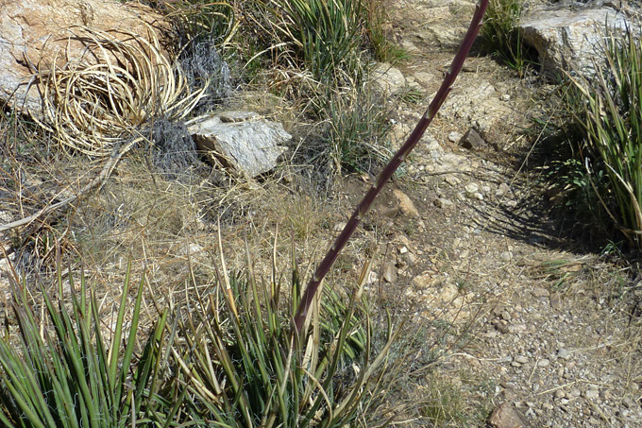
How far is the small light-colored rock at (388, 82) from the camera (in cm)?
385.7
